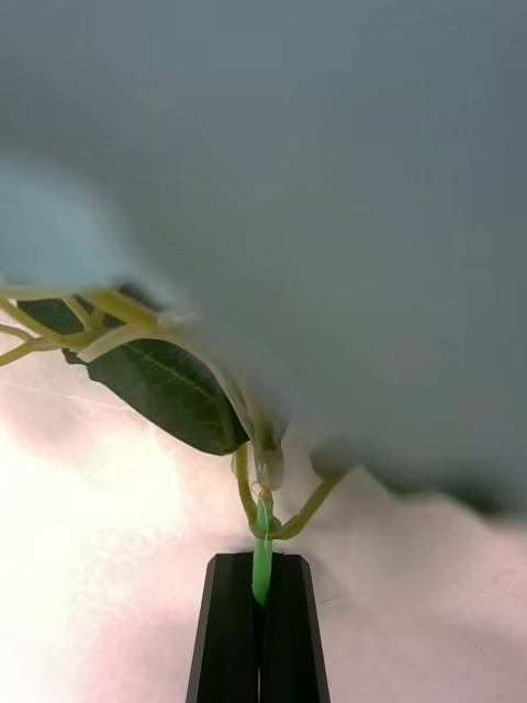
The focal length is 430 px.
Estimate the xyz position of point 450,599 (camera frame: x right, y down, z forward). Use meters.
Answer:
(0.047, 0.062, 0.106)

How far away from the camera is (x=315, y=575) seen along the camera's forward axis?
0.352 ft

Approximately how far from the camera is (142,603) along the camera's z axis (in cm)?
11.7

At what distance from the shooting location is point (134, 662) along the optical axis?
12.0 cm

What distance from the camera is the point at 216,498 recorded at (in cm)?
10.6

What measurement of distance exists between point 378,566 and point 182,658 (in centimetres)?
6.1

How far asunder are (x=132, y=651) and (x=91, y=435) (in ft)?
0.213

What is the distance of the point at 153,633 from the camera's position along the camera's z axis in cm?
11.8

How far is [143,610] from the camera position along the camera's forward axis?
11.7 centimetres

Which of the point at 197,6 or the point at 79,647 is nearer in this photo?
the point at 197,6

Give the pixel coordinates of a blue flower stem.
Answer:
(260, 560)

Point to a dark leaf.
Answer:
(166,383)

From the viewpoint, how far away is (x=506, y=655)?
10.5cm

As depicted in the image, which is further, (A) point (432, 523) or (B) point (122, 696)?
(B) point (122, 696)

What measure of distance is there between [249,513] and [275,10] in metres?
0.114

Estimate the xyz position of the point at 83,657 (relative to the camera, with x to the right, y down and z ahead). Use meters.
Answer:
(-0.051, 0.088, 0.123)

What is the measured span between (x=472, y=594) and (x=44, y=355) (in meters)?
0.121

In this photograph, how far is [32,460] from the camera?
4.45 inches
